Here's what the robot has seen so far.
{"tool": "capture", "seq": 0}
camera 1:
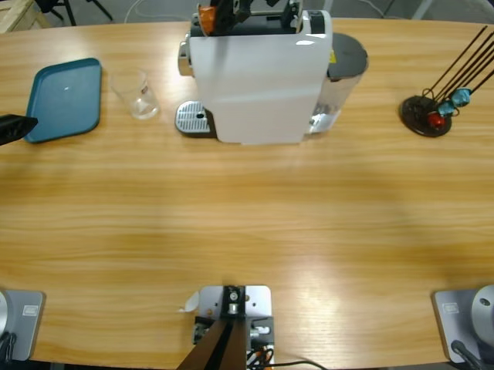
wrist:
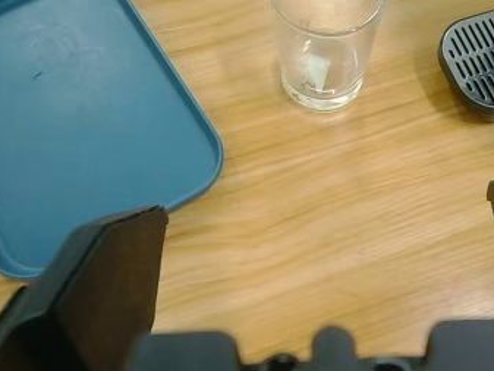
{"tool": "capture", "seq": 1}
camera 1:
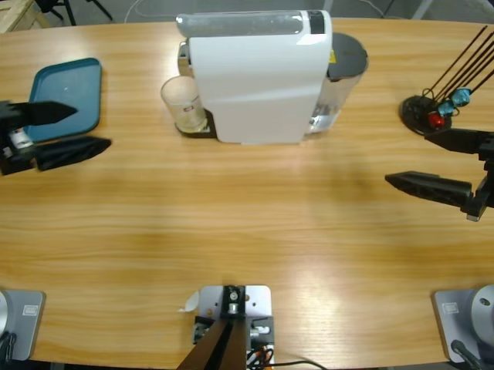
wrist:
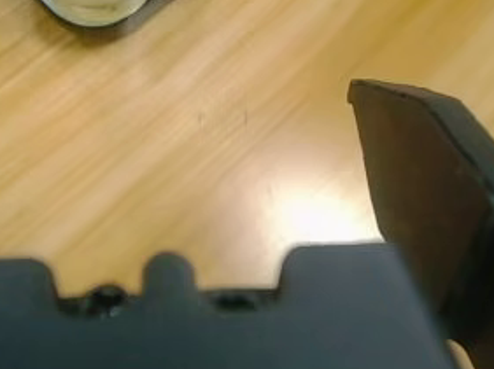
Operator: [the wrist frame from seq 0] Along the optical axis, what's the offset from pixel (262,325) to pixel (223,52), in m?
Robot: 0.091
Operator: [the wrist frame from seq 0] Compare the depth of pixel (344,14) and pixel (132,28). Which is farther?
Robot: pixel (132,28)
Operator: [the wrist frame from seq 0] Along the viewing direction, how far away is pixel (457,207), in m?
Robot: 0.298
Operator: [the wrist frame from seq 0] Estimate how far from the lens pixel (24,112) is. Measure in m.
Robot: 0.361
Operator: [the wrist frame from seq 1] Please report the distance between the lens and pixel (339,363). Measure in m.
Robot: 0.051
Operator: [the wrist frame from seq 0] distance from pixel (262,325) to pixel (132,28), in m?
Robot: 0.257
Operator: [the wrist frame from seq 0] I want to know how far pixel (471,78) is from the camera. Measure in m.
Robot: 0.310
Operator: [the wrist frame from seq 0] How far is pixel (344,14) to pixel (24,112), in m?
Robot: 0.248
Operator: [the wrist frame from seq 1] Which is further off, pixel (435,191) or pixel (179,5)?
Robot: pixel (179,5)
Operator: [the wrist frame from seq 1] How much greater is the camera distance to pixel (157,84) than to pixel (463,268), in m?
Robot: 0.209
